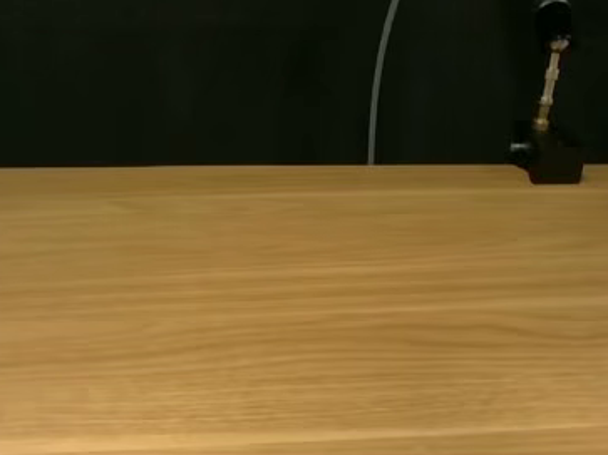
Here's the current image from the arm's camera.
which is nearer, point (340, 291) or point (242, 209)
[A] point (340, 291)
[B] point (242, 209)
[A] point (340, 291)
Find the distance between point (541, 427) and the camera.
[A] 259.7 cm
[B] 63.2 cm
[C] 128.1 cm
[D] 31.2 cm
[D] 31.2 cm
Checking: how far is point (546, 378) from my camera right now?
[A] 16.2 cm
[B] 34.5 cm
[B] 34.5 cm
